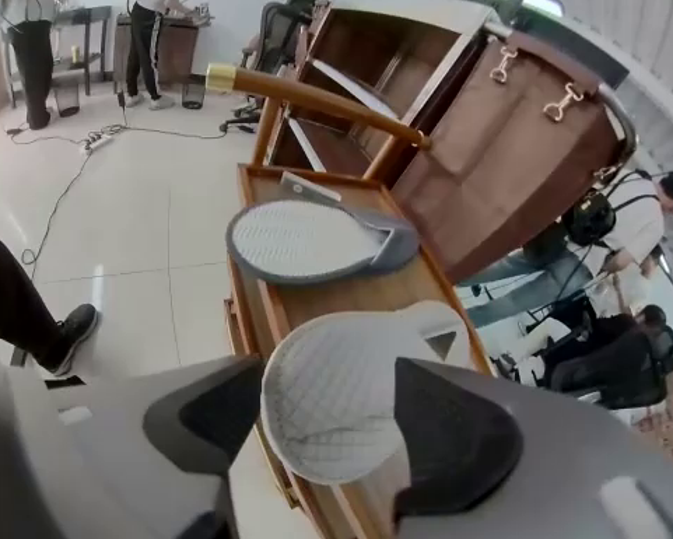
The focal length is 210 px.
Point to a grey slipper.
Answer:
(343,413)

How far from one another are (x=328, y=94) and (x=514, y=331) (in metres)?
2.008

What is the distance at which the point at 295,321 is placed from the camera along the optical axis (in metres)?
0.200

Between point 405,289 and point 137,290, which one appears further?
point 137,290

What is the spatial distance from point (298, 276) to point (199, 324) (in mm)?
728

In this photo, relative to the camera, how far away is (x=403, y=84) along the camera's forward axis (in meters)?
0.775

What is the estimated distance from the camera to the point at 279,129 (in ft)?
3.039

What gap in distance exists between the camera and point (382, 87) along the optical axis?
0.872 m

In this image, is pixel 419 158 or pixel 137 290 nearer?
pixel 419 158

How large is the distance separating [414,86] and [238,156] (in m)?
1.182

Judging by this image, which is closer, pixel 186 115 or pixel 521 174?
pixel 521 174

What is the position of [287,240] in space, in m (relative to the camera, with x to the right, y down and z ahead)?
(-0.048, -0.028, 0.200)

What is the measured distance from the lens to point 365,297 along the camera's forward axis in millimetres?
258

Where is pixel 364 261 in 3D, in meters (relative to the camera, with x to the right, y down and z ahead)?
(0.033, -0.010, 0.247)

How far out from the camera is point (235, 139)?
135.3 centimetres

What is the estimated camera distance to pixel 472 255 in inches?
14.37

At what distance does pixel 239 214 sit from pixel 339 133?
3.565ft

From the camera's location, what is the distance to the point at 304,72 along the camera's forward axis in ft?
2.330
